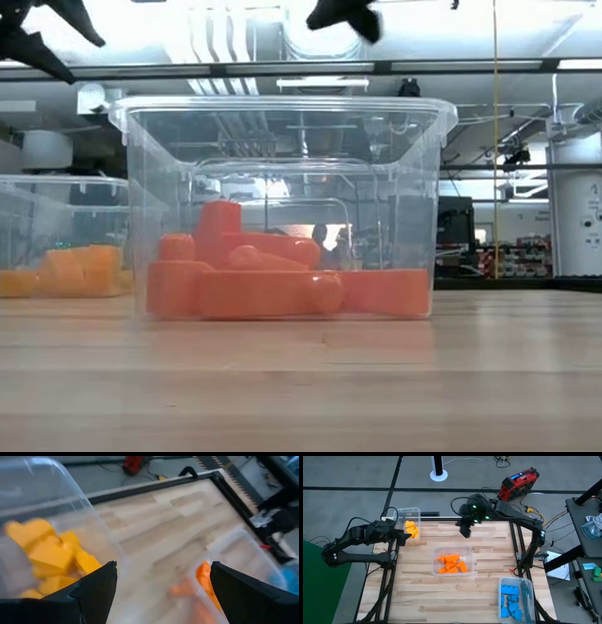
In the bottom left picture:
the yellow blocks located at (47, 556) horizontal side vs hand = Left
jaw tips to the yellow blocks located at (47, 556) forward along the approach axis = 15.9 centimetres
